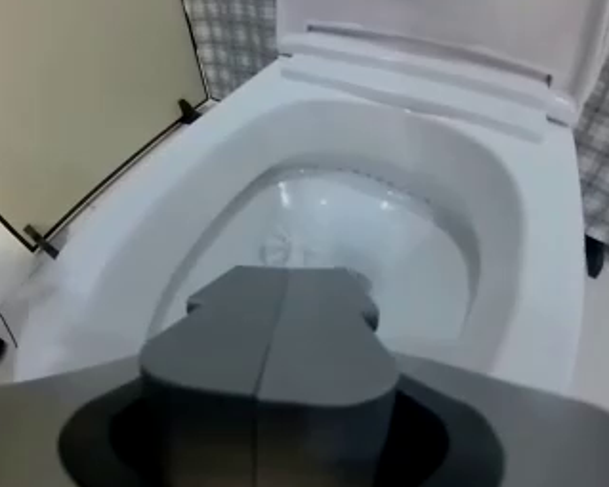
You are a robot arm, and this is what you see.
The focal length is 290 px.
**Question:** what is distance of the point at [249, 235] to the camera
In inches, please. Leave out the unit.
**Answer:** 13.9

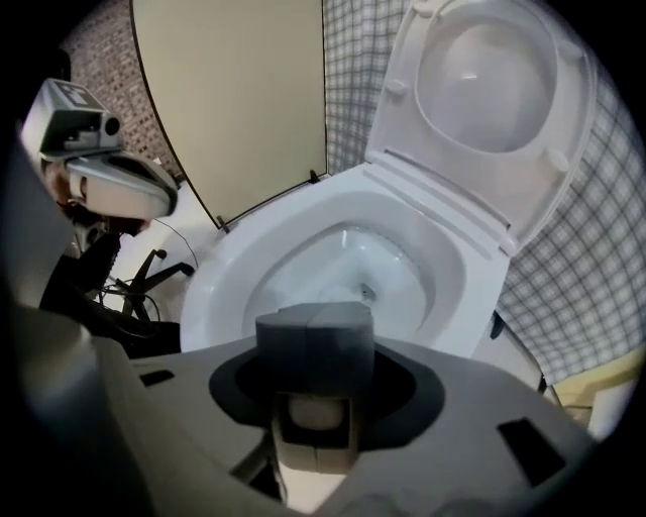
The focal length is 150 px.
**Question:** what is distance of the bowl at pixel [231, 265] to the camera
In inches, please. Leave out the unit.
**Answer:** 7.5

